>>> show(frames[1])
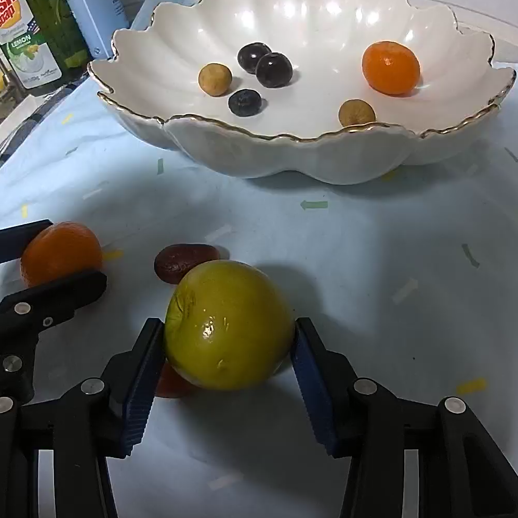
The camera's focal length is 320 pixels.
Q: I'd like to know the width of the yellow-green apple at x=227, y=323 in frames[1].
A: ~4.4 centimetres.
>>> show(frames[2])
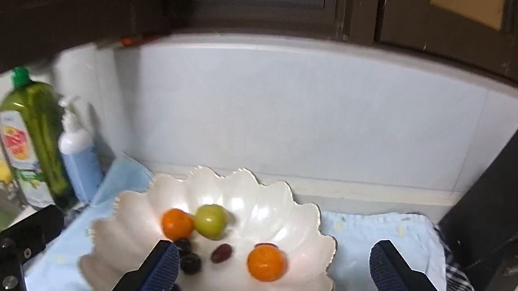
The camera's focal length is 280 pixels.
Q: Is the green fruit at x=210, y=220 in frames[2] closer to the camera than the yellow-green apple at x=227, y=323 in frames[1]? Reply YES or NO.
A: NO.
